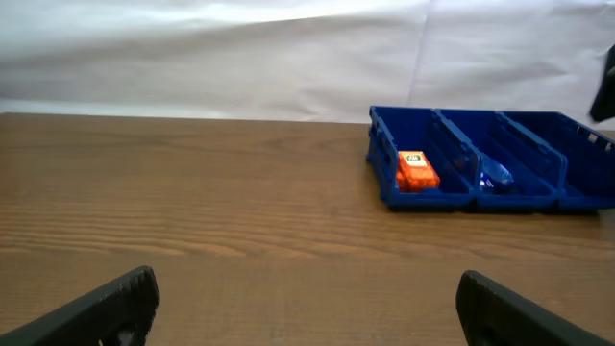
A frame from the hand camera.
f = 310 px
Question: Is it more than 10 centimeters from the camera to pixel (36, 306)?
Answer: Yes.

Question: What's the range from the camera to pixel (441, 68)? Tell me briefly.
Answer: Pixel (441, 68) has a depth from the camera of 53.7 centimeters.

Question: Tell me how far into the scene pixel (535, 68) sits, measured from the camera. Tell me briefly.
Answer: The camera is separated from pixel (535, 68) by 53.8 centimeters.

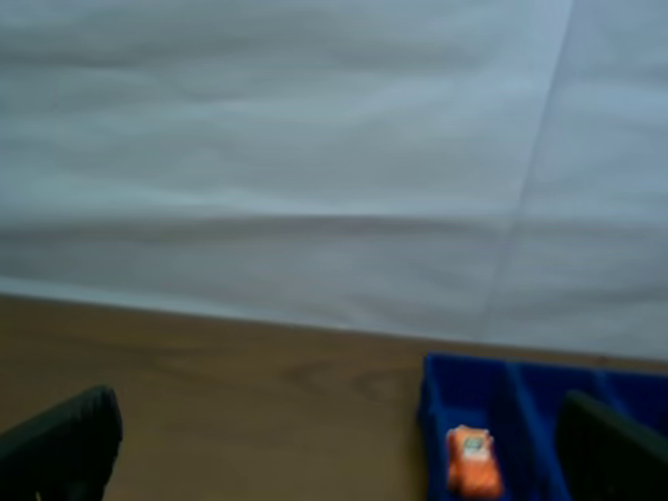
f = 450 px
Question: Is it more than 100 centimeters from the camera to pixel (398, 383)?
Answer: No.

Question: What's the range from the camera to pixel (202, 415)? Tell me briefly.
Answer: Pixel (202, 415) has a depth from the camera of 52.0 centimeters.

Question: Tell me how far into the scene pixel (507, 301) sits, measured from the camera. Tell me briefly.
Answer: The camera is separated from pixel (507, 301) by 65.5 centimeters.

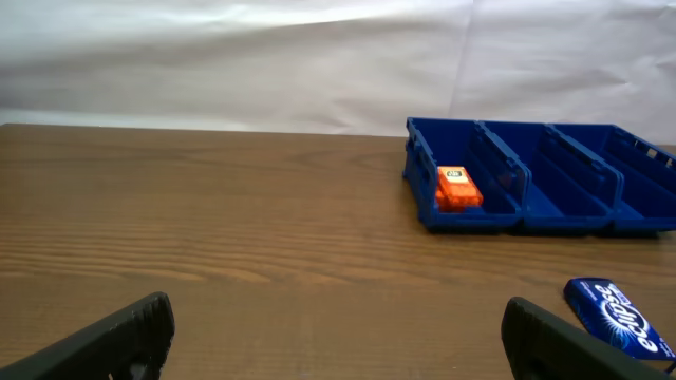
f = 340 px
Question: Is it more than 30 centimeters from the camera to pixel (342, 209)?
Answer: Yes.

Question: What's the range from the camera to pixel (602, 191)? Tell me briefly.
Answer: Pixel (602, 191) has a depth from the camera of 36.4 centimeters.

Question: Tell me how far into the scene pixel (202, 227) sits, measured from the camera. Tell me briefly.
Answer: The camera is separated from pixel (202, 227) by 37.7 centimeters.

